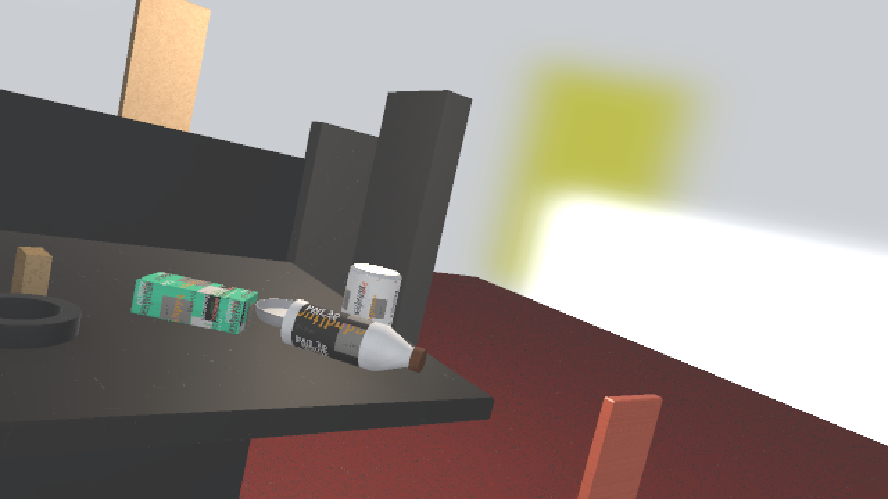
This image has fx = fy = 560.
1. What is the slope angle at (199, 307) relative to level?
Approximately 90°.
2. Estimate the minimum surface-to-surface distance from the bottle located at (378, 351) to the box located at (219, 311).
Approximately 60 mm.
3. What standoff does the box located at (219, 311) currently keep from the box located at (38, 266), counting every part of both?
Approximately 91 mm.
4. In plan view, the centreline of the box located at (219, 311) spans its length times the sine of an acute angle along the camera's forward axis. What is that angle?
Approximately 2°.
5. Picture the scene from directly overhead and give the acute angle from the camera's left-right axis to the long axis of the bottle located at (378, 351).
Approximately 15°.
